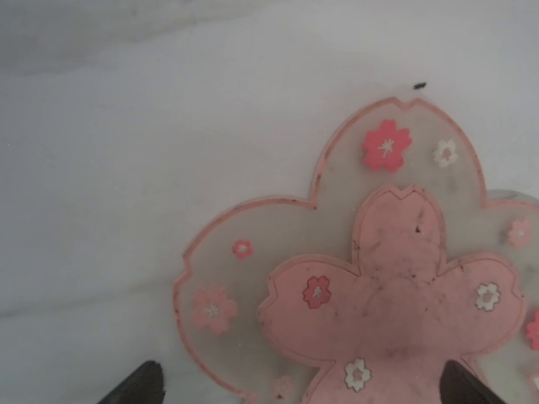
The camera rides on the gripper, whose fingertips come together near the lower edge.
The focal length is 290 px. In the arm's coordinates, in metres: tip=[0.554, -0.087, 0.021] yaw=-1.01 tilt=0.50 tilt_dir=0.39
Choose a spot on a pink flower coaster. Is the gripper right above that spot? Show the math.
Pink flower coaster: pixel (392, 304)
Spot straight below the gripper: (297, 371)
Error right in the image ~ 0.035 m
Error up in the image ~ 0.020 m
Image right, in the arm's axes = (cos(yaw), sin(yaw)) = (cos(-1.01), sin(-1.01)) = (0.532, -0.847)
Image up, in the arm's axes = (-sin(yaw), cos(yaw)) = (0.847, 0.532)
Move = error right * image right + error up * image up = 0.035 * (0.532, -0.847) + 0.020 * (0.847, 0.532) = (0.036, -0.019) m
New position = tip + move = (0.554, -0.087) + (0.036, -0.019) = (0.590, -0.106) m
Distance to move = sqrt(0.036**2 + (-0.019)**2) = 0.041 m
Lined up (within 0.02 m)? 0.041 >= 0.02, so no
